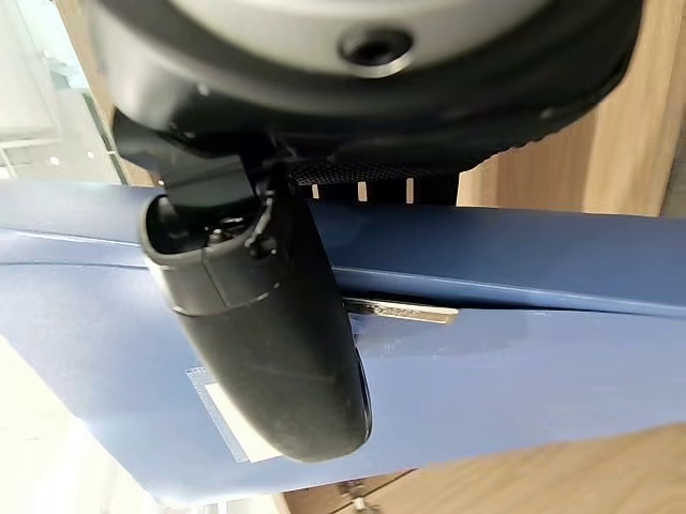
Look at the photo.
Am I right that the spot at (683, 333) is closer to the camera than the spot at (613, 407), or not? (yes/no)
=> Yes
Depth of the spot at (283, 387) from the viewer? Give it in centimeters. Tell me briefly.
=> Close to 7.3 centimeters.
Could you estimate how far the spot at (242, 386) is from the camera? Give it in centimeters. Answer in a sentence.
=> It's 7.2 centimeters away.
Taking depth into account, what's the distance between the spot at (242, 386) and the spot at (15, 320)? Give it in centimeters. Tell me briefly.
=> Looks like 9.0 centimeters.
